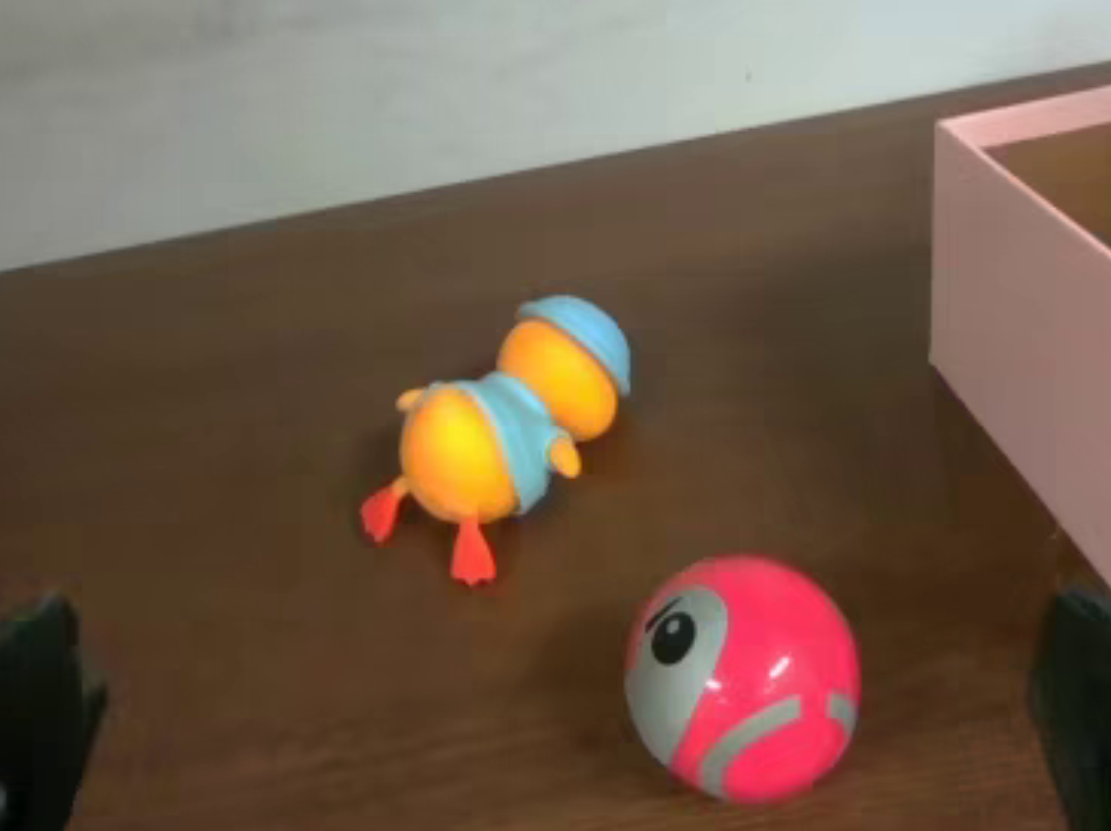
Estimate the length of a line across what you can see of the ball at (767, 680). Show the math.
True size ≈ 5.4 cm
Edge pixels: (628, 680), (856, 680)
Size in pixels = 856 − 628 = 228 px
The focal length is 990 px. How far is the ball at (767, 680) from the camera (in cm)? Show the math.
Depth = focal length × true size ÷ size in pixels = 990 × 5.4 ÷ 228 = 23.4 cm
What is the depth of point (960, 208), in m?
0.340
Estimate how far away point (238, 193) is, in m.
0.625
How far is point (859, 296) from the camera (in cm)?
44.4
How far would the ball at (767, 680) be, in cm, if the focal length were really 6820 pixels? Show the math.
Depth = focal length × true size ÷ size in pixels = 6820 × 5.4 ÷ 228 = 161.5 cm
